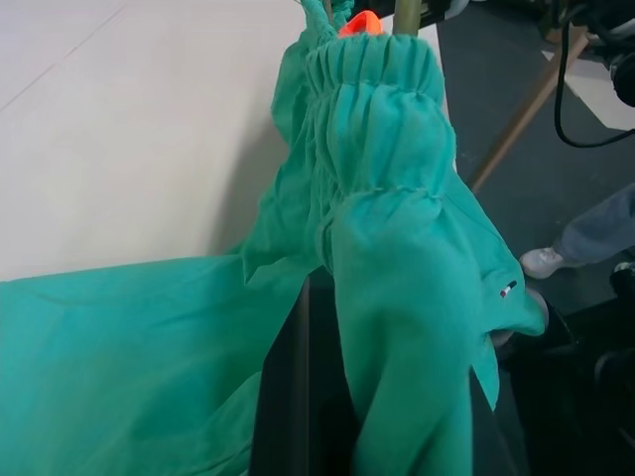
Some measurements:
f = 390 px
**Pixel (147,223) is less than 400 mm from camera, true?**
yep

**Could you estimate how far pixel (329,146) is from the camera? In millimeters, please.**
77 mm

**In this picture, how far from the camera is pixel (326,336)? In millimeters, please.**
65 mm

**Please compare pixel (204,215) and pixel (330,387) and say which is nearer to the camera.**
pixel (330,387)

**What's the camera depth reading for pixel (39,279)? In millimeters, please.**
198 mm

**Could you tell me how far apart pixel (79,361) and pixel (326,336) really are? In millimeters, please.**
166 mm

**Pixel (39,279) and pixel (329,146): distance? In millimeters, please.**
192 mm

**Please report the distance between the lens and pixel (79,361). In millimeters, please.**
181 mm

